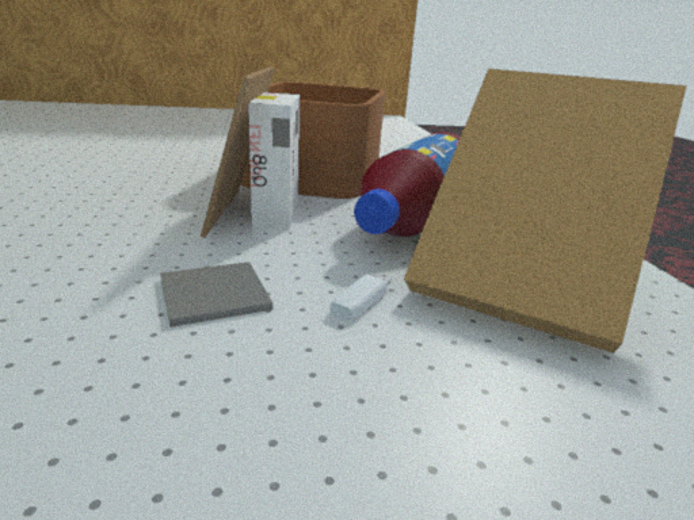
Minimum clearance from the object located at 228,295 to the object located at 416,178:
81 millimeters
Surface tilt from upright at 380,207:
1°
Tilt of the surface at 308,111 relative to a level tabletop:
90°
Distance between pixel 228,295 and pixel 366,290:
81 millimeters
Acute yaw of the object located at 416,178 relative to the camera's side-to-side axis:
63°
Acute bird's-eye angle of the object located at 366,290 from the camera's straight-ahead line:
30°
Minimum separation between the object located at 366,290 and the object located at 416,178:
38 millimeters
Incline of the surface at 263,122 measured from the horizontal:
90°
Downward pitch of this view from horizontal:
25°
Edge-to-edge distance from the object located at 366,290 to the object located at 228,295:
33 millimeters
